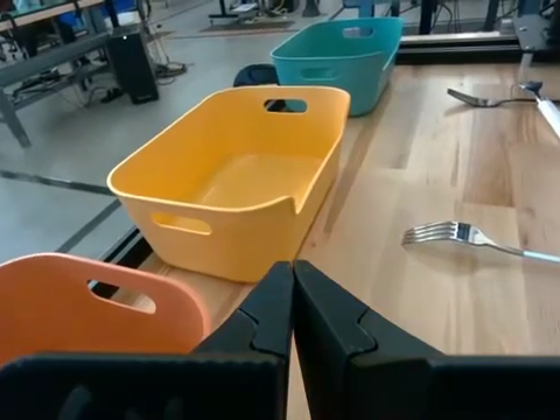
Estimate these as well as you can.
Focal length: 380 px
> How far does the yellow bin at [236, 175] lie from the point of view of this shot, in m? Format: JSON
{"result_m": 0.40}
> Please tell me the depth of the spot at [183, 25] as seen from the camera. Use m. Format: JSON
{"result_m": 5.34}
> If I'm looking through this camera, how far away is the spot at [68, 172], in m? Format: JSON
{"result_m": 2.44}
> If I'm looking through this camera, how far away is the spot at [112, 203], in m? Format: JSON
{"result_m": 2.07}
